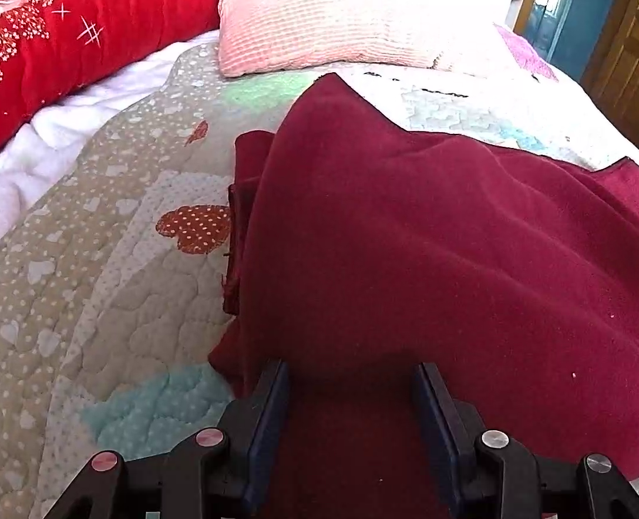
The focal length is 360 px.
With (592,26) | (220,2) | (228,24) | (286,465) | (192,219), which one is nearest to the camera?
(286,465)

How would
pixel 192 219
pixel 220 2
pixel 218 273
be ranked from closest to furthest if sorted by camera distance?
pixel 218 273 → pixel 192 219 → pixel 220 2

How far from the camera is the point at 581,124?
404 mm

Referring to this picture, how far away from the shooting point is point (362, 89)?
1.070 ft

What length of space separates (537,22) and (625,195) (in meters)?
3.030

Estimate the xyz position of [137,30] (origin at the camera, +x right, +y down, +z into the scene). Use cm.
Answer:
(-22.8, -28.3, 33.7)

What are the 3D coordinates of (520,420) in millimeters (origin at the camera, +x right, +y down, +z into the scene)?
(76, 60, 112)

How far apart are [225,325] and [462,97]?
36.0 cm

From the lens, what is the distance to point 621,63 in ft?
5.579

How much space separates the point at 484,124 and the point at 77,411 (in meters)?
0.385

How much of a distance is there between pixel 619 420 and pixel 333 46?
40.1 cm

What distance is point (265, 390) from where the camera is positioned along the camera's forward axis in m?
0.097

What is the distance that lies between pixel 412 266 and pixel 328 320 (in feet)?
0.136

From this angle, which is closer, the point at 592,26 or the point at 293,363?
the point at 293,363

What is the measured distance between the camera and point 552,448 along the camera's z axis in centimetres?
10.5

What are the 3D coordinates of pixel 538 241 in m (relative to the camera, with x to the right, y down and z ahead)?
(0.117, -0.012, 0.168)

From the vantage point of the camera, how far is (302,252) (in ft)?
0.466

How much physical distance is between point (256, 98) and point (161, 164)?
0.379 ft

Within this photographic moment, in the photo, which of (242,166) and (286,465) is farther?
(242,166)

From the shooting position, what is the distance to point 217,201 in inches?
8.27

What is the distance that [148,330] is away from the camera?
0.486ft

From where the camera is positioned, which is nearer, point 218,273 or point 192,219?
point 218,273

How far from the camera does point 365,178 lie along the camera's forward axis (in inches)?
6.64
